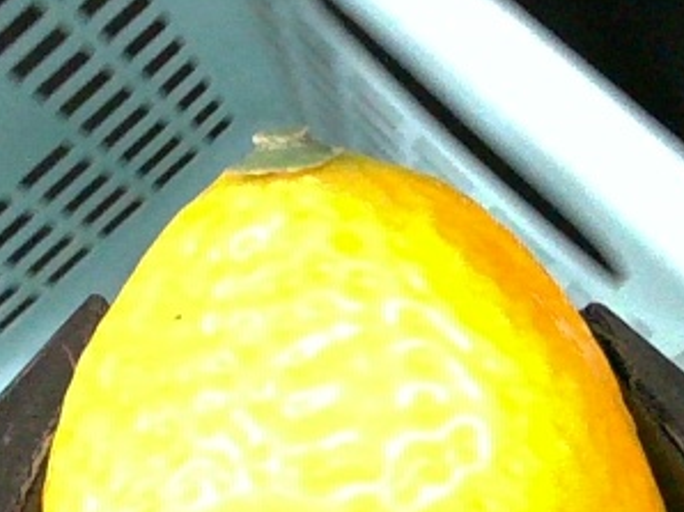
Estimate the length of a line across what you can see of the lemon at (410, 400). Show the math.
Real size ≈ 4.6 cm
Opposite edges: (65, 400), (623, 400)
Size in pixels = 623 − 65 = 558 px
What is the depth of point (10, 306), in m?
0.38
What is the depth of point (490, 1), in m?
0.19
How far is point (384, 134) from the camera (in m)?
0.29
